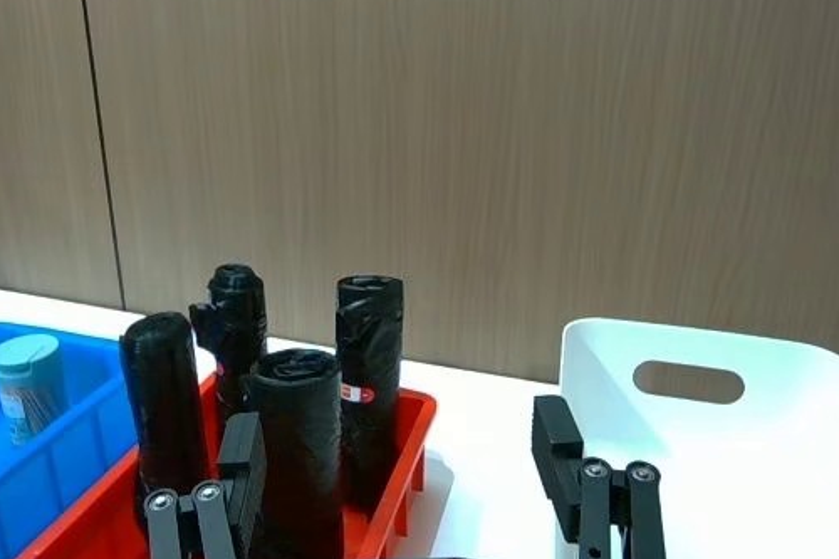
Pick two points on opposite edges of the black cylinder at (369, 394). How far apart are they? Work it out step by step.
Real span ≈ 16.7 cm
Endpoints: (369, 276), (369, 511)
Apparent span = 511 - 276 = 235 px
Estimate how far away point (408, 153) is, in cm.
60.0
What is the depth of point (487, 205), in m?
0.59
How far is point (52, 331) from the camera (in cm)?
55.4
